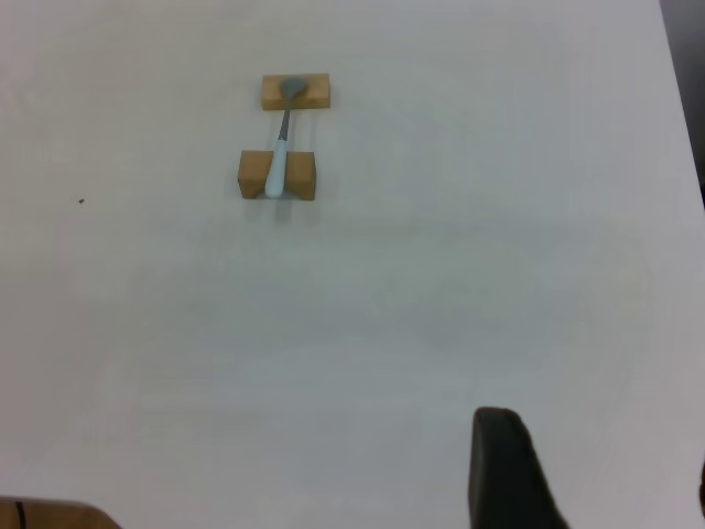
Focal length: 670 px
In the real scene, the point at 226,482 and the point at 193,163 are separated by 28 centimetres, point to point.
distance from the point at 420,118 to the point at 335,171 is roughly 10 centimetres
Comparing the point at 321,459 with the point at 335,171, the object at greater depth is the point at 335,171.
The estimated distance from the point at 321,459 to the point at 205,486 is 8 centimetres.
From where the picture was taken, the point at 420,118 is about 62 centimetres away.
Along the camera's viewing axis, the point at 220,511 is 45 centimetres out.
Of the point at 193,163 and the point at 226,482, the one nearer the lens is the point at 226,482.
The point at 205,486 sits 46 centimetres from the camera.
